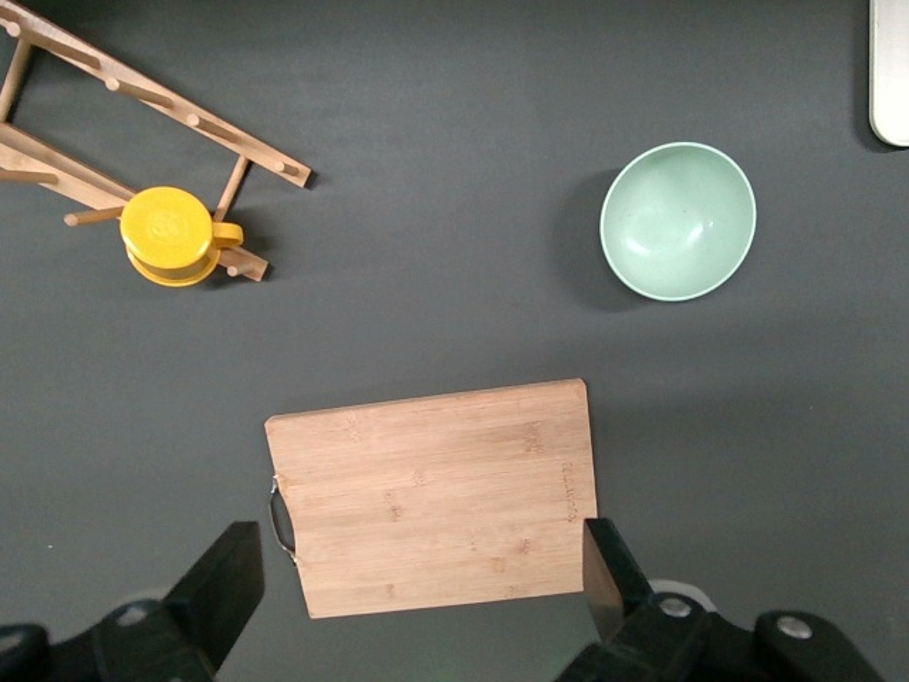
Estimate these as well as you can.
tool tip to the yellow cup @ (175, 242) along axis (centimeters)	28.8
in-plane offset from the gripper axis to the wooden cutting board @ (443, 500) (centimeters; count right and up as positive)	[-0.6, -13.7]
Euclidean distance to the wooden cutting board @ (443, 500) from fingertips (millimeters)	431
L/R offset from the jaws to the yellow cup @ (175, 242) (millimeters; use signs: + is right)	-219
